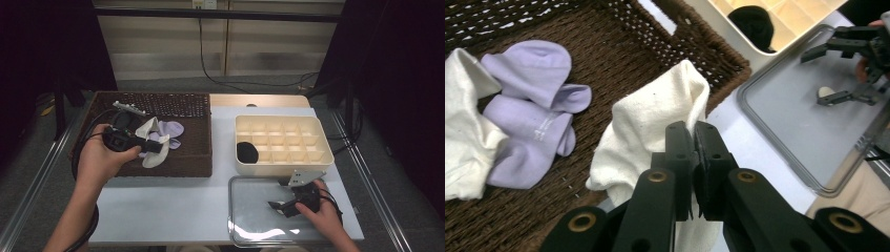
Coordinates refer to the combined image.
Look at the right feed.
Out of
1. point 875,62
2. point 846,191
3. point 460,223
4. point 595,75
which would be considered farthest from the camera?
point 846,191

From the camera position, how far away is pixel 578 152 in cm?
26.3

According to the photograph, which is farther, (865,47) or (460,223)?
(865,47)

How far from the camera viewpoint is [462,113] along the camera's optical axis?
0.696ft

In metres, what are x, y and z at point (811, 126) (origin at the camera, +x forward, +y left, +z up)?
(0.352, -0.226, -0.002)

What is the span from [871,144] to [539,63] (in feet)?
1.67

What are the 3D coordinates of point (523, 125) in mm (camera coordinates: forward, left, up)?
(242, 154, 0)

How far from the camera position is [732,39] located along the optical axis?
0.988 feet

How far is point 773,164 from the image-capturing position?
1.034ft

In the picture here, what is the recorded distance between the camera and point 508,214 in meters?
0.23

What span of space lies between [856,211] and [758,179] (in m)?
0.49

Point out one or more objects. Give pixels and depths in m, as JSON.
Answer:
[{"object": "lilac sock", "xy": [534, 116], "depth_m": 0.247}, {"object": "white sock", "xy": [652, 126], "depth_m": 0.124}]

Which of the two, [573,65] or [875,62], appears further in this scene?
[875,62]

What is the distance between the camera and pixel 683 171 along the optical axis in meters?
0.08

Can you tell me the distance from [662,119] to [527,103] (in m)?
0.20

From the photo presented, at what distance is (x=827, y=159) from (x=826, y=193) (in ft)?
0.18

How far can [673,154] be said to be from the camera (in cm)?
8.1

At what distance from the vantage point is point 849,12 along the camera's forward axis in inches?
19.29
